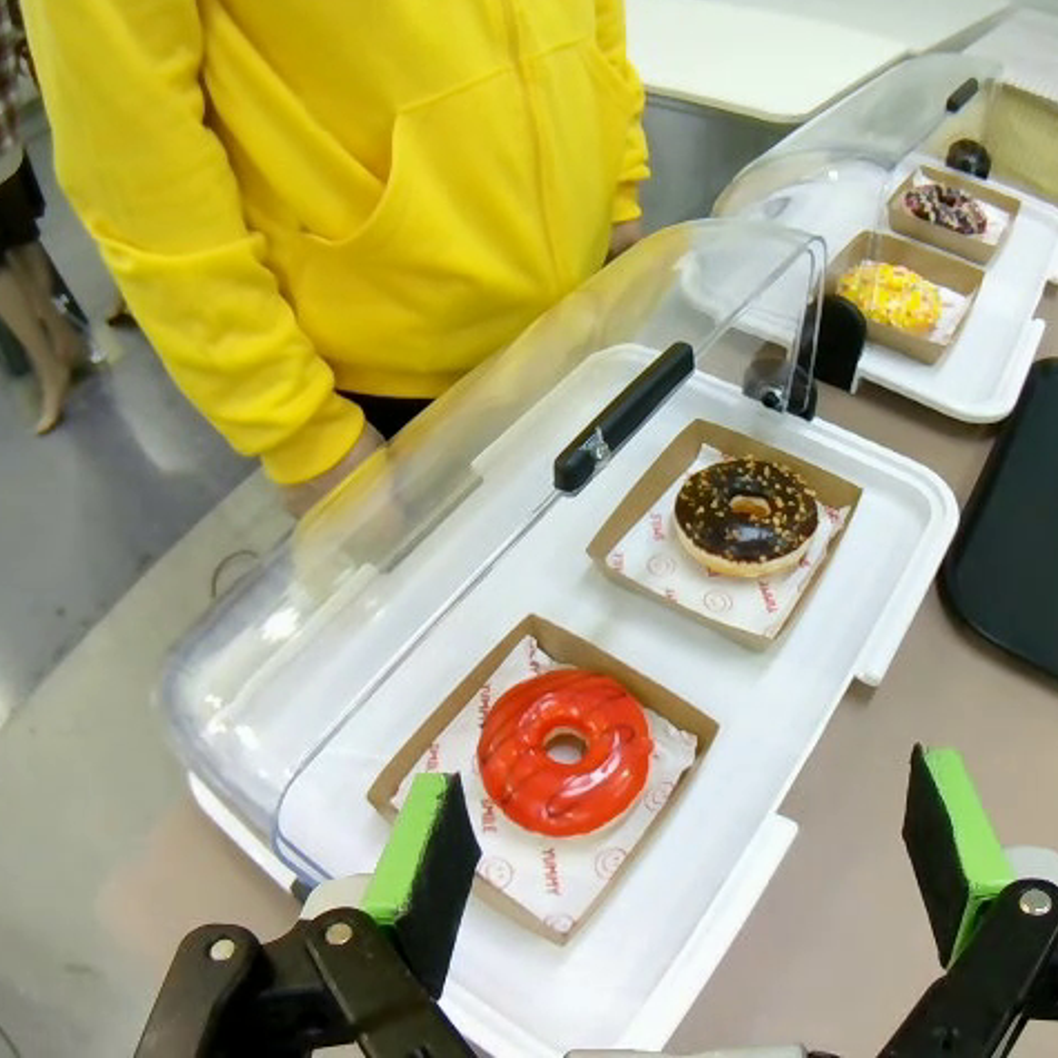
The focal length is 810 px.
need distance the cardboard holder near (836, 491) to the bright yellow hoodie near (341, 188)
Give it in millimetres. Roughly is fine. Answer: 391 mm
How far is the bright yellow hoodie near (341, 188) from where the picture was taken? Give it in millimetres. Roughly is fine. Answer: 476 mm
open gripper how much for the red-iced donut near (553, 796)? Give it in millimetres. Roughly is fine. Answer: 89 mm
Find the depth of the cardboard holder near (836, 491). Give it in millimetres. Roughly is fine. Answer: 539 mm
